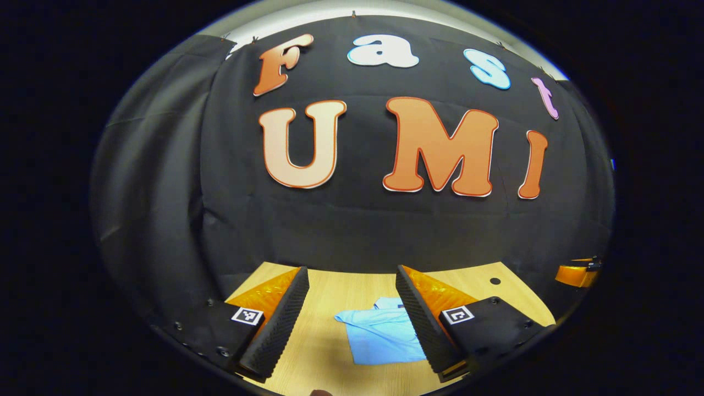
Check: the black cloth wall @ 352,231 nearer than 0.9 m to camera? yes
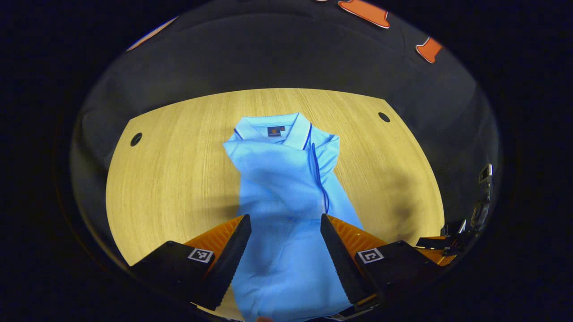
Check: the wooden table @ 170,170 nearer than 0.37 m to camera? yes
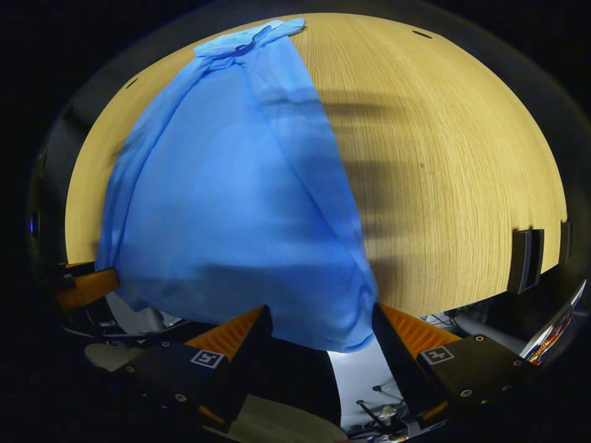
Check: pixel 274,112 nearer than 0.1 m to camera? no
